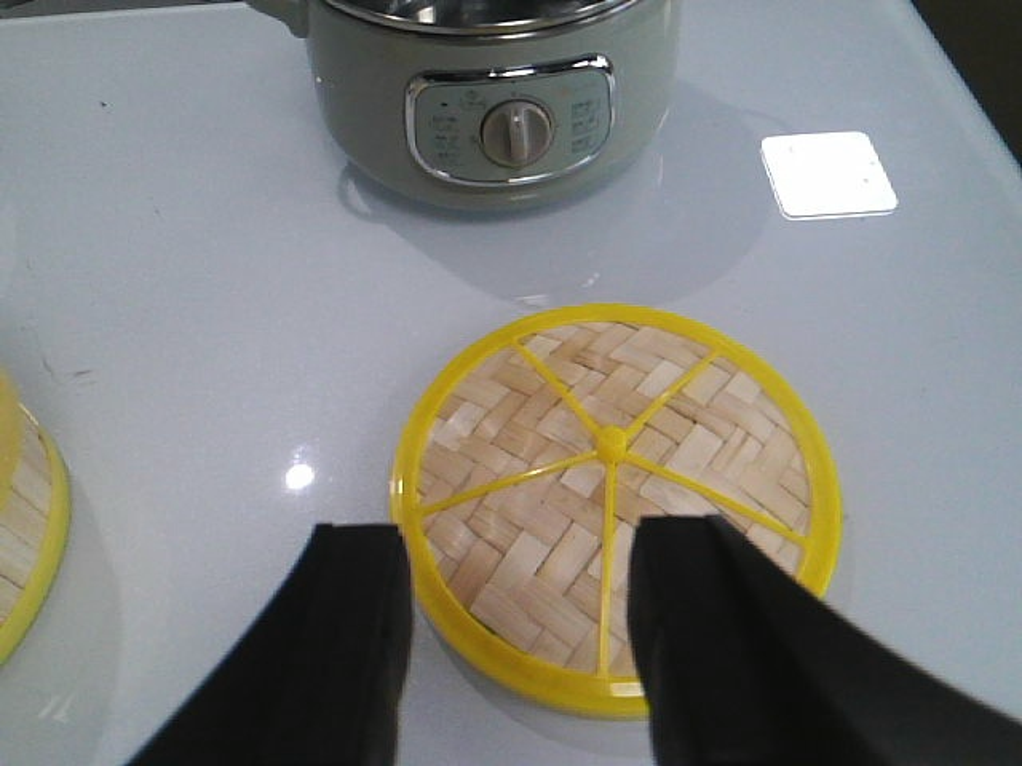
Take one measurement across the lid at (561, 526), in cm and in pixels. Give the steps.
True size ≈ 22.0 cm
Edges: (430, 615), (780, 378)
Apparent size = √((780 - 430)² + (615 - 378)²) = 423 px
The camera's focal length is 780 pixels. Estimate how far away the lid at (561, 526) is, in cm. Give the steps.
Distance from the camera = focal length × true size / apparent size = 780 × 22.0 / 423 = 40.6 cm
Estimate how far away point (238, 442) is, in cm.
43.7
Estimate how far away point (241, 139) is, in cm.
59.2
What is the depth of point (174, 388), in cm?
46.0
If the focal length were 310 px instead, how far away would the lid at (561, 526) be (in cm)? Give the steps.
Distance from the camera = focal length × true size / apparent size = 310 × 22.0 / 423 = 16.1 cm
